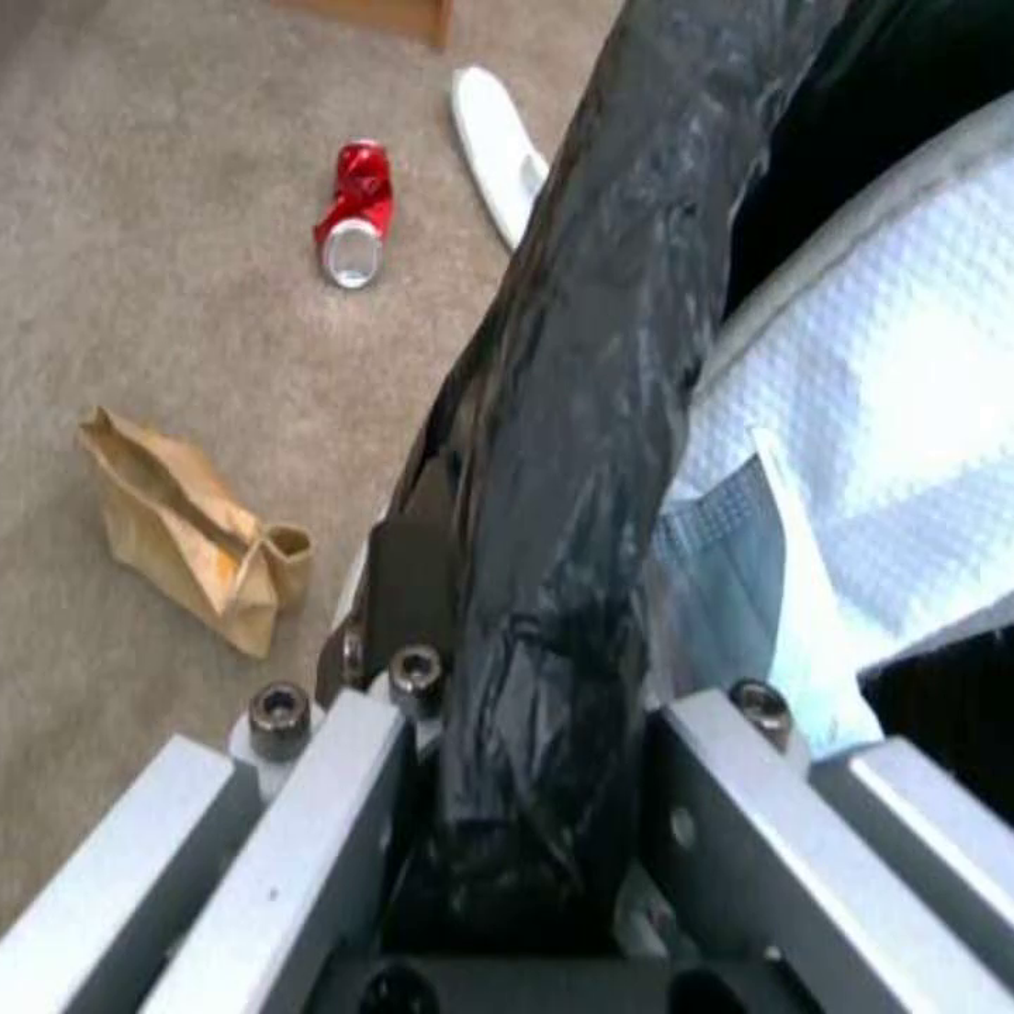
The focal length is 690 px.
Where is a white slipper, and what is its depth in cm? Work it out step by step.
Position in the image: (506, 164)
Edges: (470, 167), (529, 138)
Span in pixels = √((529 − 470)² + (167 − 138)²) = 66 px
Real span ≈ 7.3 cm
Depth = focal length × real span ÷ span in pixels = 690 × 7.3 ÷ 66 = 76.3 cm
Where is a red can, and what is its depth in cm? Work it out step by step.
Position in the image: (351, 234)
Edges: (330, 208), (390, 221)
Span in pixels = √((390 − 330)² + (221 − 208)²) = 61 px
Real span ≈ 5.9 cm
Depth = focal length × real span ÷ span in pixels = 690 × 5.9 ÷ 61 = 66.7 cm
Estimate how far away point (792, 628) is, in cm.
13.4
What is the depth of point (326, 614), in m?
0.51
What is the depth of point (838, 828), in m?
0.07
